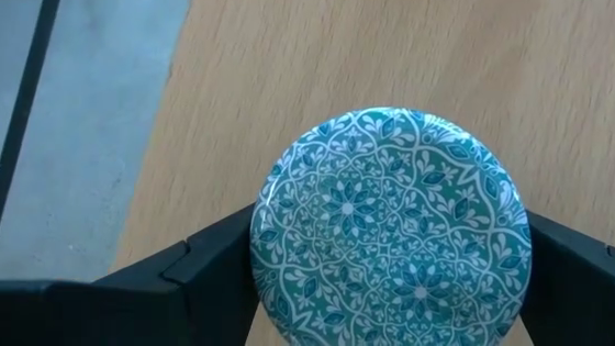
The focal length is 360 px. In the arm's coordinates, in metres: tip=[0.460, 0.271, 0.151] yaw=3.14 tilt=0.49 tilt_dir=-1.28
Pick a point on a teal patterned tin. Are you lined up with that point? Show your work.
Teal patterned tin: at (391, 230)
Where the gripper would land: (381, 213)
Error right in the picture ≈ 0.004 m
Error up in the picture ≈ -0.002 m
Picture right, in the arm's axes = (cos(yaw), sin(yaw)) = (cos(3.14), sin(3.14)) = (-1.000, 0.002)
Picture up, in the arm's axes = (-sin(yaw), cos(yaw)) = (-0.002, -1.000)
Move = error right × picture right + error up × picture up = 0.004 × (-1.000, 0.002) + (-0.002) × (-0.002, -1.000) = (-0.004, 0.002) m
Target = tip + move = (0.460, 0.271) + (-0.004, 0.002) = (0.456, 0.273) m
Distance to move = √((-0.004)² + 0.002²) = 0.004 m
Lined up (within 0.02 m)? 0.004 < 0.02, so yes
